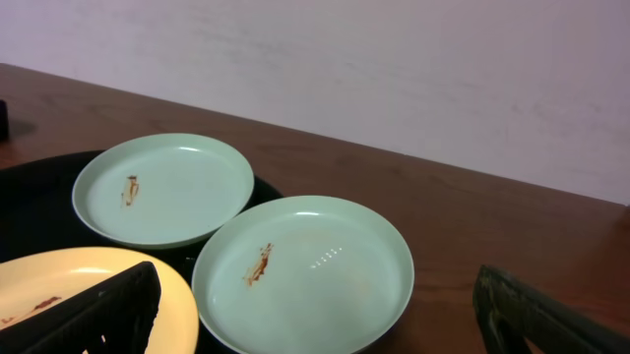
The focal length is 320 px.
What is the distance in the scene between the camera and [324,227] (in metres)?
0.324

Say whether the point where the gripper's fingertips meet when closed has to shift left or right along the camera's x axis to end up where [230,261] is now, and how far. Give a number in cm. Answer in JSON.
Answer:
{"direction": "left", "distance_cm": 7.2}

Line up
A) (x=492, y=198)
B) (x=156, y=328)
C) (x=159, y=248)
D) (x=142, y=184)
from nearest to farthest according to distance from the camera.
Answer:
(x=156, y=328), (x=159, y=248), (x=142, y=184), (x=492, y=198)

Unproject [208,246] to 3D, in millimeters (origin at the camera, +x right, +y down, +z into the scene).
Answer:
(-91, 62, 280)

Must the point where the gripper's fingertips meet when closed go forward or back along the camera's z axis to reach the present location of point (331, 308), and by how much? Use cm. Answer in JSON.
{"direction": "forward", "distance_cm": 15.6}

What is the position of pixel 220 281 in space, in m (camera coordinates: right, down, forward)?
(-0.076, 0.088, 0.262)

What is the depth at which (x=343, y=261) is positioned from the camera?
29.0cm

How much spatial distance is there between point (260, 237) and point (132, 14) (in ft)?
1.649

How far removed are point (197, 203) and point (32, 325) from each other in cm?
29.3

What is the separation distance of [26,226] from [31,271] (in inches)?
2.91

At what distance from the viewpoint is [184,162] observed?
15.85 inches

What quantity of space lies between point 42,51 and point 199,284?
65.7 cm

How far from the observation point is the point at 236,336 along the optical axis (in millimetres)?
223

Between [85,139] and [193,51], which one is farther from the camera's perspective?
[193,51]

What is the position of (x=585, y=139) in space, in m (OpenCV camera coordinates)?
(0.469, -0.063, 0.543)

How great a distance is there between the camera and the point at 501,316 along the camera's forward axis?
3.03 inches

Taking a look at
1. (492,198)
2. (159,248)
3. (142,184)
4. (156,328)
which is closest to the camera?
(156,328)

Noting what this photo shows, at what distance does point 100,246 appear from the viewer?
286 mm

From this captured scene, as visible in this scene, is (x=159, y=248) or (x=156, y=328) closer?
(x=156, y=328)

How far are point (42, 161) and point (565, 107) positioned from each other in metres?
0.749

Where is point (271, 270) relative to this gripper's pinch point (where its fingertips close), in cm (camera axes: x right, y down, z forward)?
(-3.6, 4.9, 18.5)

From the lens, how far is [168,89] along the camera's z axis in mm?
618

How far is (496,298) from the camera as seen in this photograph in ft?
0.262

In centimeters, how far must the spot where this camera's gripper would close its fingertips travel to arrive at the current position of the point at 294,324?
16.3

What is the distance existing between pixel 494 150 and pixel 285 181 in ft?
1.300

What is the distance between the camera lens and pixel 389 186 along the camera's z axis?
1.559 feet
